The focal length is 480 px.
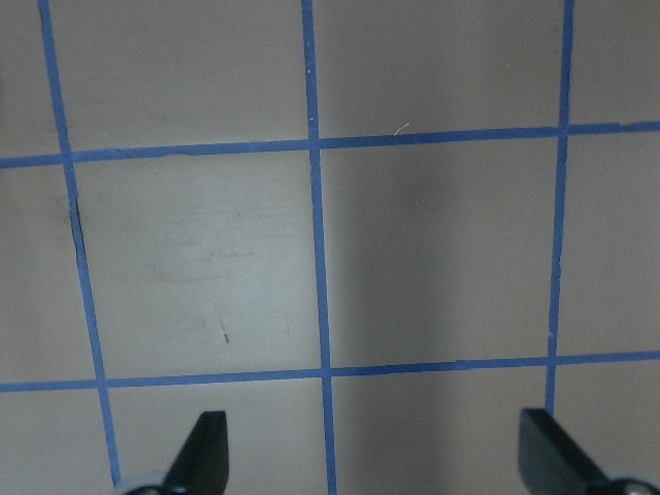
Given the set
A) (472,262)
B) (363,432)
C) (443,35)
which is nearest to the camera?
(443,35)

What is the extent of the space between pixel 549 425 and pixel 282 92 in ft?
1.278

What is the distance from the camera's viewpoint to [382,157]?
0.463 metres

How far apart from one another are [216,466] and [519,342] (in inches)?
17.14

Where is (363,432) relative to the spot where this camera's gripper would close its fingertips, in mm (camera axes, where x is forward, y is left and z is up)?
(362, -20, -145)

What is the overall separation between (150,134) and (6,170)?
0.147 metres

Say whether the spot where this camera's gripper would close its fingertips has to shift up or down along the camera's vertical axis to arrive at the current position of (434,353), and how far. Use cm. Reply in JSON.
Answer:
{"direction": "down", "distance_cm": 5.4}

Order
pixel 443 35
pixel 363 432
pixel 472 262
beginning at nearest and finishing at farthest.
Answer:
pixel 443 35, pixel 472 262, pixel 363 432

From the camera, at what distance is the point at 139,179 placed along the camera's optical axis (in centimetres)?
46.6

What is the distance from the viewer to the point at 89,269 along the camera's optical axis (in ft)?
1.586

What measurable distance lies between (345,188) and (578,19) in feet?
0.868

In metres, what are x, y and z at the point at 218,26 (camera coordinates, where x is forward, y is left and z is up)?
(0.438, 0.107, 0.203)

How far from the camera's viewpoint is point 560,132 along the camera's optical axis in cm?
45.9

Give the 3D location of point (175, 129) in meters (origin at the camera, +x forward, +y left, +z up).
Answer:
(0.457, 0.152, 0.112)

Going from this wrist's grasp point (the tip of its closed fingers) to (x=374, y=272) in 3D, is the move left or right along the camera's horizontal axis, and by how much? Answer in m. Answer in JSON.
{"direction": "right", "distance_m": 0.029}

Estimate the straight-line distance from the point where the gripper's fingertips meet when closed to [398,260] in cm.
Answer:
33.0

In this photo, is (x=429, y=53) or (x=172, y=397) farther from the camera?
(x=172, y=397)

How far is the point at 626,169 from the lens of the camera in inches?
18.38

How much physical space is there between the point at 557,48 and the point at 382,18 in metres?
0.166

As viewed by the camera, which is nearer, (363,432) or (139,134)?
(139,134)

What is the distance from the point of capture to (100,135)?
18.00 inches

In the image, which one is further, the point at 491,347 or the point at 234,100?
the point at 491,347

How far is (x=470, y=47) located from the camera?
44.4 cm

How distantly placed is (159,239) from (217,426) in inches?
14.83

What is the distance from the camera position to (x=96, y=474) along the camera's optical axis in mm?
531

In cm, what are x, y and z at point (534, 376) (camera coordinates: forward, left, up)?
(51.0, -21.4, -13.9)

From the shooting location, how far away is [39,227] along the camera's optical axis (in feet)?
1.556
